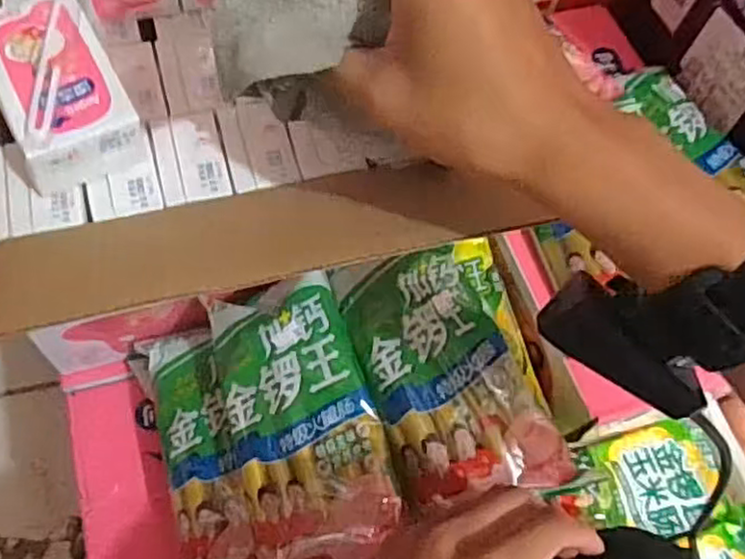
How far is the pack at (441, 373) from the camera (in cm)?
43.7
